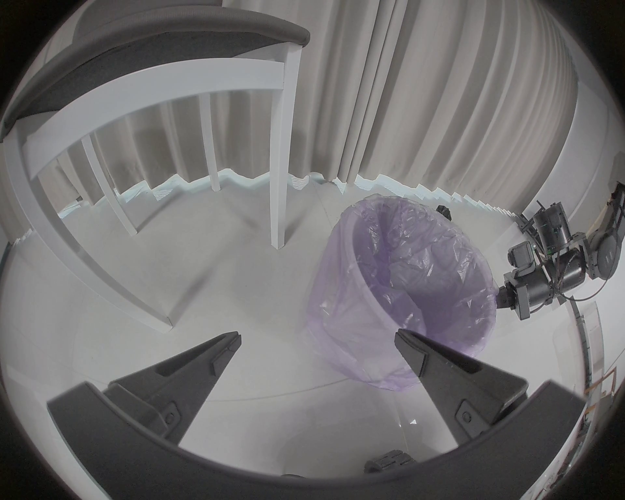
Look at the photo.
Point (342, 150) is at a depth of 23.0 inches.
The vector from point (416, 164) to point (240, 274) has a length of 35.6 inches.
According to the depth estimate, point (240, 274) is 14.9 inches from the camera.
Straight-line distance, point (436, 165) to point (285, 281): 38.3 inches.
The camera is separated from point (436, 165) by 28.6 inches.
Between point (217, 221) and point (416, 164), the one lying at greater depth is point (416, 164).
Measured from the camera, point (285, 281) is 15.3 inches away.
